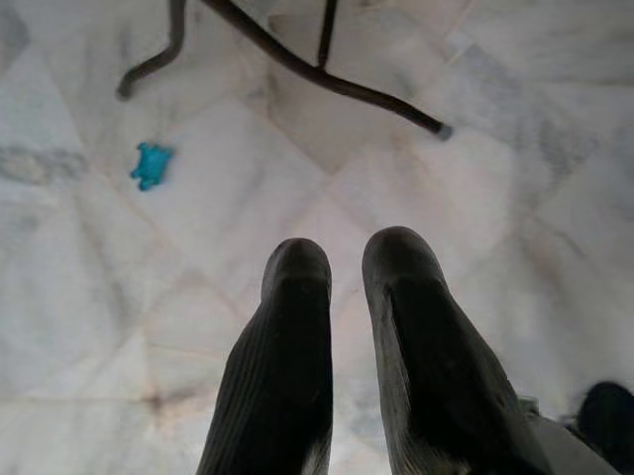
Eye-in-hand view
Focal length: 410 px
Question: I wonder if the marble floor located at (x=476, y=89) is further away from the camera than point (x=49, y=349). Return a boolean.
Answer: false

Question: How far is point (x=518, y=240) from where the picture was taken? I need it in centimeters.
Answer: roughly 64.8 cm

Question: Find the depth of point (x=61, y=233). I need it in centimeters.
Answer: roughly 84.6 cm

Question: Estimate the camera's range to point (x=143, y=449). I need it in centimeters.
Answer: roughly 75.7 cm

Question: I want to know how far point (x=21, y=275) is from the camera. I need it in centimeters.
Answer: roughly 86.1 cm

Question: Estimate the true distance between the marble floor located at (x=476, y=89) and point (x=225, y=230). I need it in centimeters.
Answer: roughly 50.3 cm

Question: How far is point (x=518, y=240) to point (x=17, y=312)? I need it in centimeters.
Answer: roughly 97.0 cm

